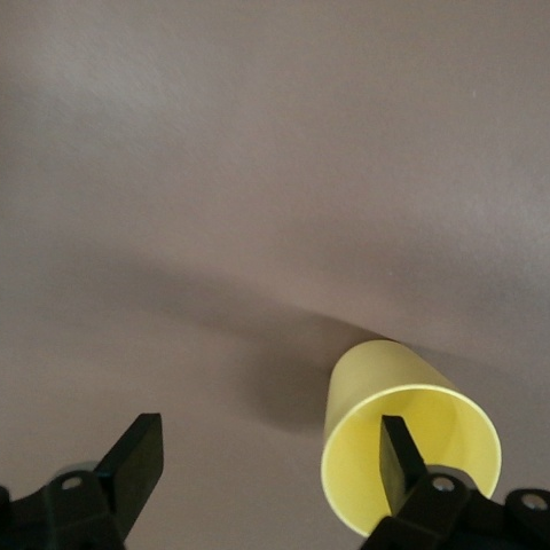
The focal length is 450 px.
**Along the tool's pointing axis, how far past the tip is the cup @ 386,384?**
1.3 centimetres

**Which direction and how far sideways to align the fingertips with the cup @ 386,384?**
right 4.5 centimetres

